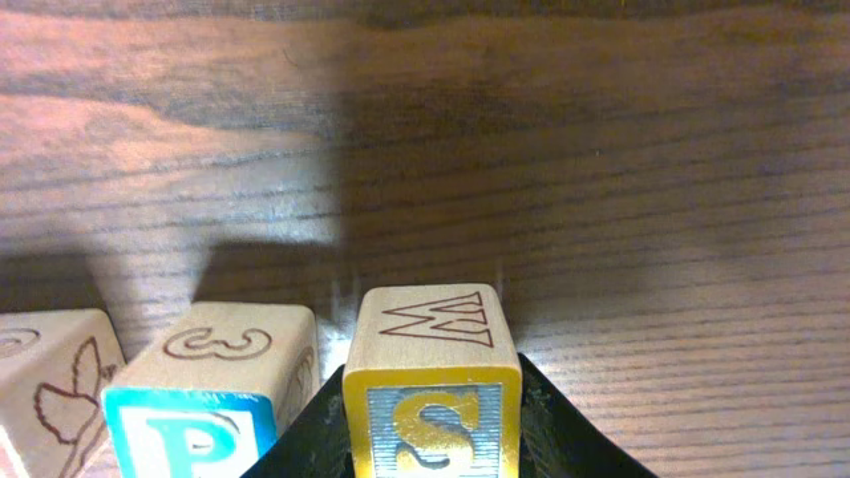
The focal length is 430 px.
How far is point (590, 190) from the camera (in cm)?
9.1
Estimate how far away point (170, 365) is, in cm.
7.9
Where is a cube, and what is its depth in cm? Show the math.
Location: (432, 379)
Edge pixels: (343, 381), (521, 381)
Size in the image = 521 − 343 = 178 px
Actual size ≈ 3.0 cm
Depth = focal length × actual size / size in the image = 430 × 3.0 / 178 = 7.2 cm
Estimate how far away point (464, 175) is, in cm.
9.0
